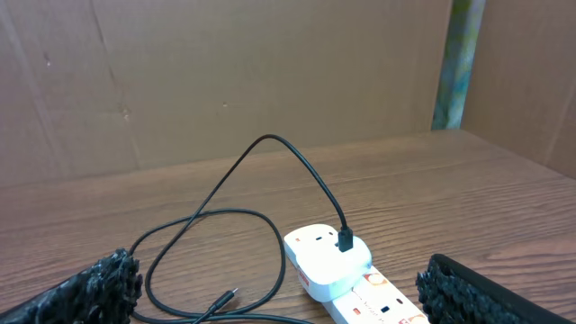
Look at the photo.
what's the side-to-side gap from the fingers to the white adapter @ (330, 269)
right by 0.040 m
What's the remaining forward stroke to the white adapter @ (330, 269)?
approximately 0.127 m
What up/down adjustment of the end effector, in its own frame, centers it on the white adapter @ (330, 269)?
down by 0.127 m
